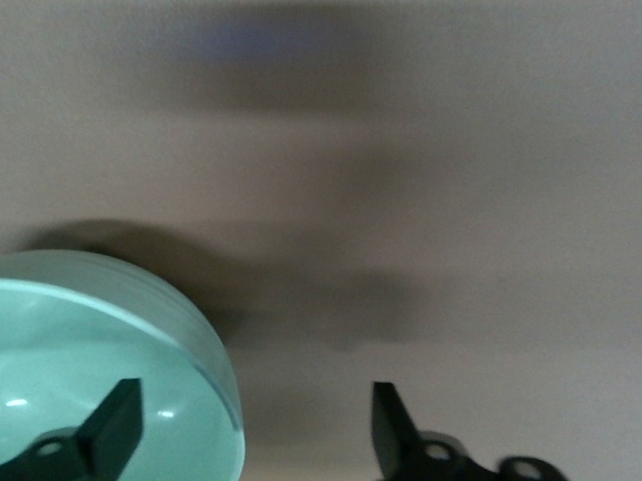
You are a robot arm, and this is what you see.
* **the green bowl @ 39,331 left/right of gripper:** left
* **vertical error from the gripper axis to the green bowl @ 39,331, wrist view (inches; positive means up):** 0.7
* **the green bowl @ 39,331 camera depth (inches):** 7.1
